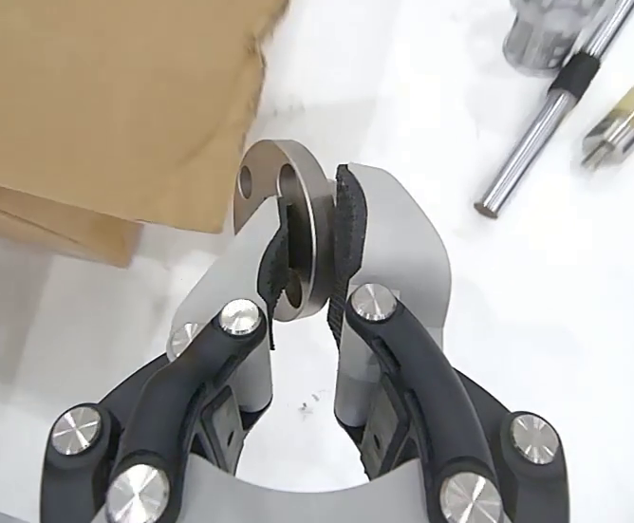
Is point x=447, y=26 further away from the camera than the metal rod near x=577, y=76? yes
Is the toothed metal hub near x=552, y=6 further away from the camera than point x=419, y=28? no
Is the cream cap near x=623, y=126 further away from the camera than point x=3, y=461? no
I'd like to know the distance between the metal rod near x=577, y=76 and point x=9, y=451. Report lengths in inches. 16.4in
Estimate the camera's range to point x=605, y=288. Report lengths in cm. 24.9cm
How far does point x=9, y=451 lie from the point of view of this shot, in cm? 29.6cm
